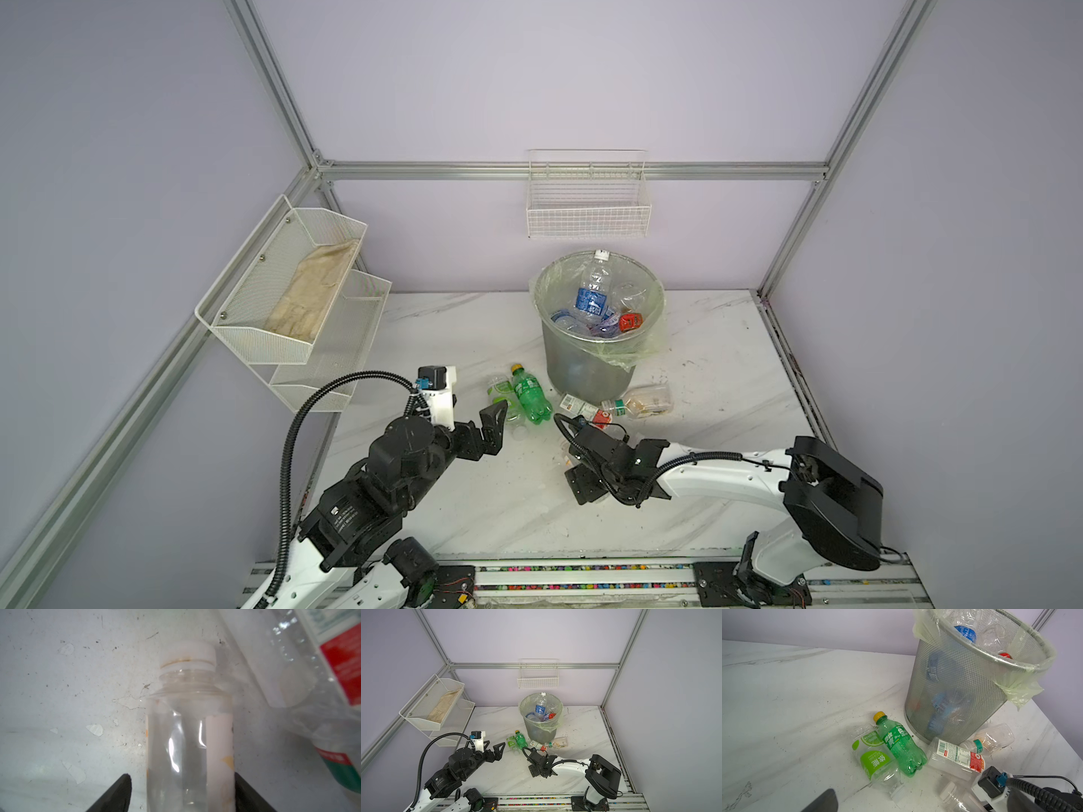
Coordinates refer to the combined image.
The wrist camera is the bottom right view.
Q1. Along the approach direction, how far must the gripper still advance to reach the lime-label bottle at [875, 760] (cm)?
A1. 18.6 cm.

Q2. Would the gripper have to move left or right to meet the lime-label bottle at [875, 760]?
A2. Left.

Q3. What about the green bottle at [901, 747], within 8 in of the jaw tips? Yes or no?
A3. No.

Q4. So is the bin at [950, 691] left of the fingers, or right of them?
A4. Right.

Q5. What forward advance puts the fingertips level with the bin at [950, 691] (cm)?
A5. 23.4 cm.

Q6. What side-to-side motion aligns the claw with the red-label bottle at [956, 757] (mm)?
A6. Right by 77 mm.

